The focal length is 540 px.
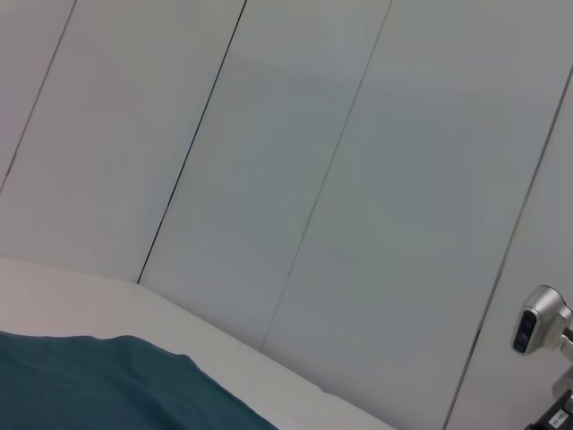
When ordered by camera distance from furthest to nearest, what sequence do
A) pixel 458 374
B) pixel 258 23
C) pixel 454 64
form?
pixel 258 23 > pixel 454 64 > pixel 458 374

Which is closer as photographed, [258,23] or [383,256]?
[383,256]

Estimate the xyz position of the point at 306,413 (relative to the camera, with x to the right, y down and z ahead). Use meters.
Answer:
(0.038, 0.282, 0.795)

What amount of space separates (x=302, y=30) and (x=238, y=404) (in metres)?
0.87

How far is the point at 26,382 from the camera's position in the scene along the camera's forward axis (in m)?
0.53

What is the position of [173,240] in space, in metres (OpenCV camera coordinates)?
(-0.255, 0.051, 1.297)

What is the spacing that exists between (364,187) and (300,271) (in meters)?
0.21

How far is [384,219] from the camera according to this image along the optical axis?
1.04 m

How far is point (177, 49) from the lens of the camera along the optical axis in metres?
1.23

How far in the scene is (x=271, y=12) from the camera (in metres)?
1.30

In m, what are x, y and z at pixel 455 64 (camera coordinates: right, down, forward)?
(0.332, -0.294, 1.048)

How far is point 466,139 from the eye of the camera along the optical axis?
99.9 cm

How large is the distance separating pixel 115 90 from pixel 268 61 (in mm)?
358

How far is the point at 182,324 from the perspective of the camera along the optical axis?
105.6 cm

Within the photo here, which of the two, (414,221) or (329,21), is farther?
(329,21)

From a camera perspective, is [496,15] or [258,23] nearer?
[496,15]

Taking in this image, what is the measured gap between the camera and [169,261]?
4.229ft

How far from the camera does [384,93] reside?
3.636 ft

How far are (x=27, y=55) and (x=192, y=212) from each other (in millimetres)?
475

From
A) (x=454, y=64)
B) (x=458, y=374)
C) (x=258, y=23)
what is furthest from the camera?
(x=258, y=23)

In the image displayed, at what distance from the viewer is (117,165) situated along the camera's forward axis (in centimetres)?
119.3

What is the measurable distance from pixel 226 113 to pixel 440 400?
0.79 m

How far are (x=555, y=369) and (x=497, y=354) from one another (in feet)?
0.28
